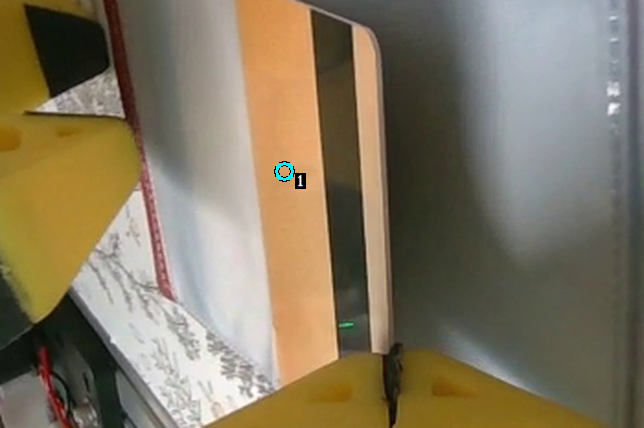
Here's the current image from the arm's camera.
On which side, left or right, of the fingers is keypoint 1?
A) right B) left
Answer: B
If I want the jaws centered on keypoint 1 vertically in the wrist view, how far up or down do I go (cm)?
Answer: 1.5 cm up
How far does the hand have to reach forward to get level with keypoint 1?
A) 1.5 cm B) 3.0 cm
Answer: B
